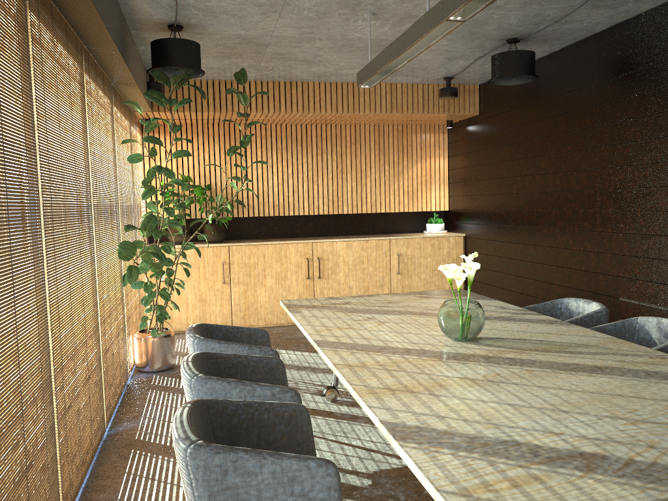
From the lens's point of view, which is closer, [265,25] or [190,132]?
[265,25]

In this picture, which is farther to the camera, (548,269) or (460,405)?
(548,269)

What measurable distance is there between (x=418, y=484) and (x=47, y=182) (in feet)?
9.47

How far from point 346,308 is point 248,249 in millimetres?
3898

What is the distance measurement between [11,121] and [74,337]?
5.12ft

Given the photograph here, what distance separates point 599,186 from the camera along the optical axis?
6046mm

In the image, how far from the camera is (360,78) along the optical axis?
5.30 m

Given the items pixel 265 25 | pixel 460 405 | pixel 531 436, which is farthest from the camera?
pixel 265 25

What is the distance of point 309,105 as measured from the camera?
8.00m

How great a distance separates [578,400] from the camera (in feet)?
8.22

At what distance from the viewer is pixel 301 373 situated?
621 centimetres

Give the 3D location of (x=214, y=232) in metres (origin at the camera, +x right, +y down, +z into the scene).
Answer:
(-1.74, -0.26, 8.47)

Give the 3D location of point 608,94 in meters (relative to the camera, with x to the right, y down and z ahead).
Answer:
(2.77, -1.58, 5.85)

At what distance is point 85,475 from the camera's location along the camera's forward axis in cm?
384

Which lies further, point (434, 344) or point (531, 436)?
point (434, 344)

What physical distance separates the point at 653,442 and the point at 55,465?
2.90 m

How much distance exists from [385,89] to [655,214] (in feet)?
13.7

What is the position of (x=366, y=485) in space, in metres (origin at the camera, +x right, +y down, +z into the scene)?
(0.21, 1.51, 3.71)

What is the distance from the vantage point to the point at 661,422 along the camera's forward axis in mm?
2236

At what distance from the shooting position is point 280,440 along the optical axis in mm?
2785

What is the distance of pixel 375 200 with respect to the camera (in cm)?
969

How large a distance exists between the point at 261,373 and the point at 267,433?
910 millimetres

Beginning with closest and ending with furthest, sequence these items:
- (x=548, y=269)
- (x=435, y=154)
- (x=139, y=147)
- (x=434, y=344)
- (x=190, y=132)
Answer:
(x=434, y=344) → (x=548, y=269) → (x=139, y=147) → (x=190, y=132) → (x=435, y=154)
